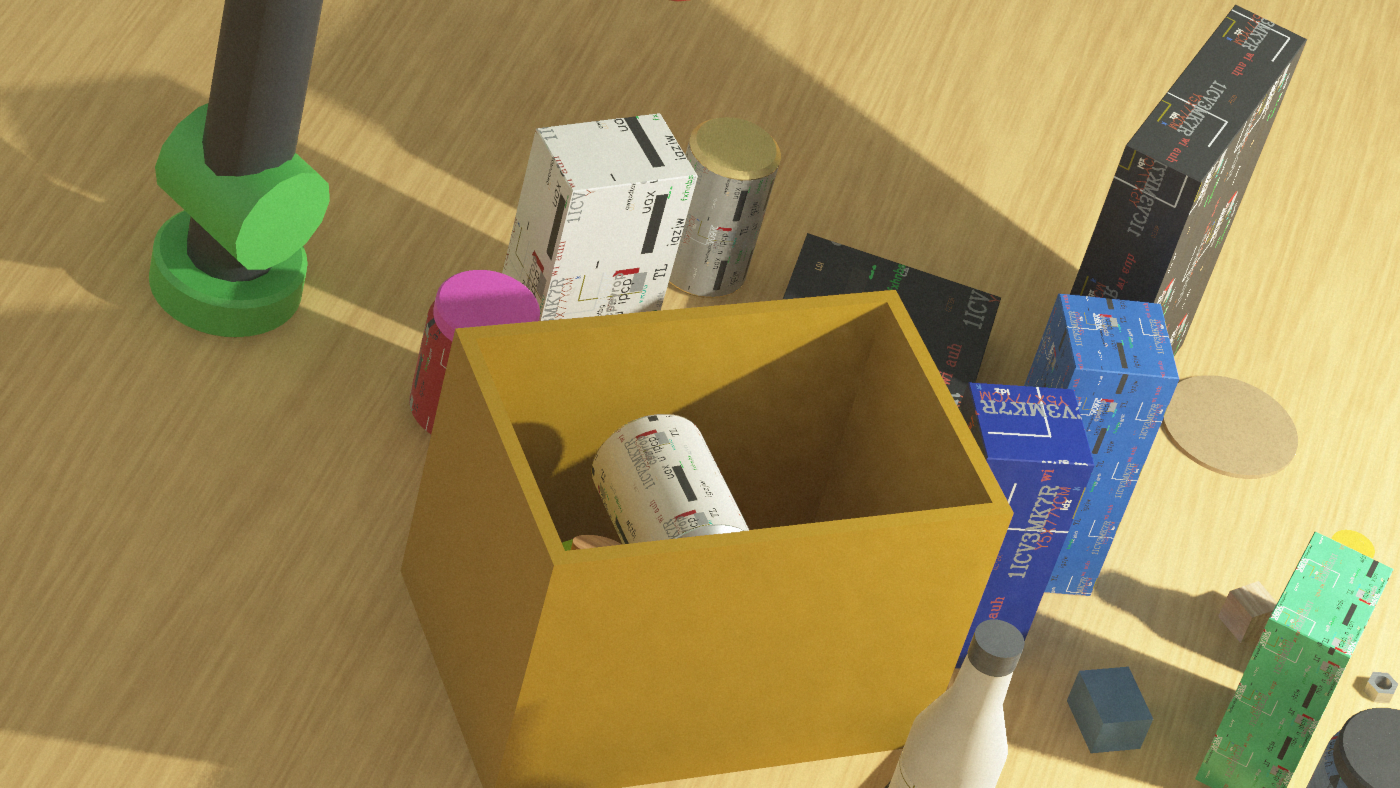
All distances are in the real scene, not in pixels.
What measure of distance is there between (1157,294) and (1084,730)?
29.6 cm

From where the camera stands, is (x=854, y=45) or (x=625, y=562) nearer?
(x=625, y=562)

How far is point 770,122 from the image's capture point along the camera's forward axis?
288.0 centimetres

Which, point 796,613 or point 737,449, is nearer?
point 796,613

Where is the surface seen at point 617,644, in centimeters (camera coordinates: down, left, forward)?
(15.0, 5.0, 226.2)

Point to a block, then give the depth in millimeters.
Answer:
[1109,709], 2465 millimeters

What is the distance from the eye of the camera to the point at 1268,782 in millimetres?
2451

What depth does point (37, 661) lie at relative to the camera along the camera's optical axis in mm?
2344

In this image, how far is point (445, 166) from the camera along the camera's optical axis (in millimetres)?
2763

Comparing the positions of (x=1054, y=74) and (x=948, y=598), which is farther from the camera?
(x=1054, y=74)

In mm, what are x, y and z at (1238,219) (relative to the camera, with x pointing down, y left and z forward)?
(-135, -417, 2915)

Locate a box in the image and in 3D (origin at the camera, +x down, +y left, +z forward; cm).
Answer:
(1295, 667), at (17.3, -37.7, 238.4)

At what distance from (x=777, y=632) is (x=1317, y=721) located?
0.365m

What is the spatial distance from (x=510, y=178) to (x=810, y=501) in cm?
39.0

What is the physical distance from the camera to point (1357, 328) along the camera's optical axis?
285.0 centimetres

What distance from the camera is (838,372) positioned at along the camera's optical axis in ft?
8.045

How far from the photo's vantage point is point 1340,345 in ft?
9.288

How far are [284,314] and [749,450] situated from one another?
0.351 meters

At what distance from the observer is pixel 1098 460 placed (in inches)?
97.89
